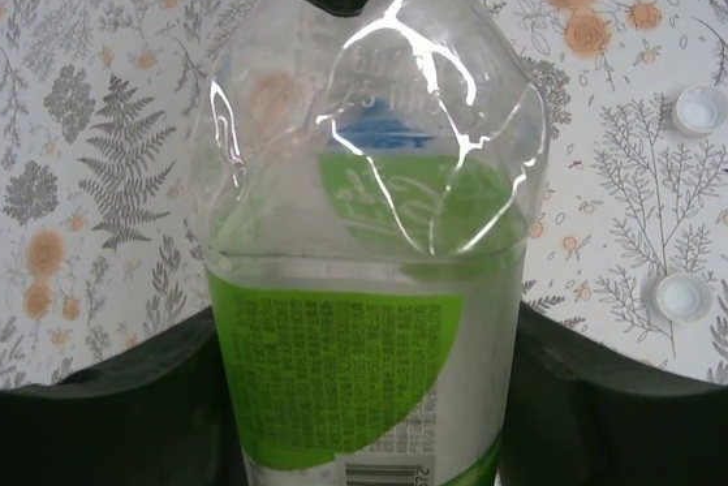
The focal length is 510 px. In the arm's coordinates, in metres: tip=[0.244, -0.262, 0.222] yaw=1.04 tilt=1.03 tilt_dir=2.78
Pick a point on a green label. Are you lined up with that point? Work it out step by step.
Green label: pixel (327, 369)
Where the gripper would land if lowered vertically: (374, 281)
Gap right in the image ≈ 0.014 m (measured in the arm's xy plane; from this camera angle, the point appears left of the landing spot)
Gap up in the image ≈ -0.014 m
Image right, in the arm's axes = (cos(yaw), sin(yaw)) = (cos(1.04), sin(1.04)) = (0.506, 0.862)
Image up, in the arm's axes = (-sin(yaw), cos(yaw)) = (-0.862, 0.506)
Move = gap right · image right + gap up · image up = 0.014 · (0.506, 0.862) + (-0.014) · (-0.862, 0.506) = (0.019, 0.005) m
New position = tip + move = (0.244, -0.262) + (0.019, 0.005) = (0.263, -0.257) m
Distance to move = √(0.019² + 0.005²) = 0.01965 m
Lined up (within 0.02 m)? 0.01965 < 0.02, so yes
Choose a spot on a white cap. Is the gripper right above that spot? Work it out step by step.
White cap: pixel (703, 106)
Where the gripper would land if lowered vertically: (374, 281)
Gap right in the image ≈ 0.157 m
Gap up in the image ≈ 0.112 m
Image right, in the arm's axes = (cos(yaw), sin(yaw)) = (cos(1.04), sin(1.04)) = (0.506, 0.862)
Image up, in the arm's axes = (-sin(yaw), cos(yaw)) = (-0.862, 0.506)
Move = gap right · image right + gap up · image up = 0.157 · (0.506, 0.862) + 0.112 · (-0.862, 0.506) = (-0.017, 0.192) m
New position = tip + move = (0.244, -0.262) + (-0.017, 0.192) = (0.227, -0.070) m
Distance to move = √((-0.017)² + 0.192²) = 0.193 m
Lined up (within 0.02 m)? 0.193 ≥ 0.02, so no
